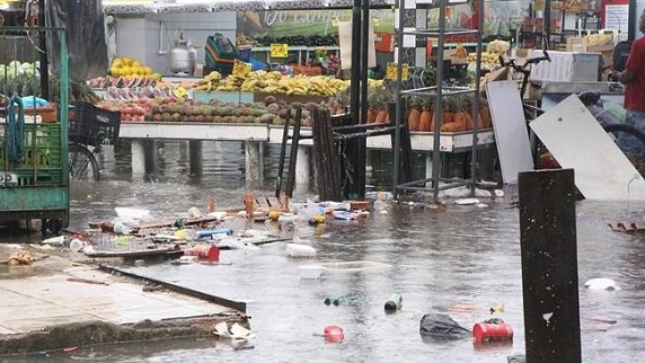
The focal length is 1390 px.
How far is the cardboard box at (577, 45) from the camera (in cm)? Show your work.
Edge pixels: (566, 44), (586, 44)
Physical span: about 33.9 cm
Span in the image = 586 - 566 = 20 px
Depth = focal length * physical span / span in the image = 1390 * 33.9 / 20 = 2356.1 cm
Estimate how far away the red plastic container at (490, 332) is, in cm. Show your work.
Edge pixels: (472, 332), (513, 332)
Physical span: about 26.2 cm
Span in the image = 513 - 472 = 41 px
Depth = focal length * physical span / span in the image = 1390 * 26.2 / 41 = 888.2 cm
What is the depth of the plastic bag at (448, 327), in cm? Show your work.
Edge pixels: (419, 325), (471, 331)
Physical span: about 33.8 cm
Span in the image = sqrt((471 - 419)^2 + (331 - 325)^2) = 52 px
Depth = focal length * physical span / span in the image = 1390 * 33.8 / 52 = 903.5 cm
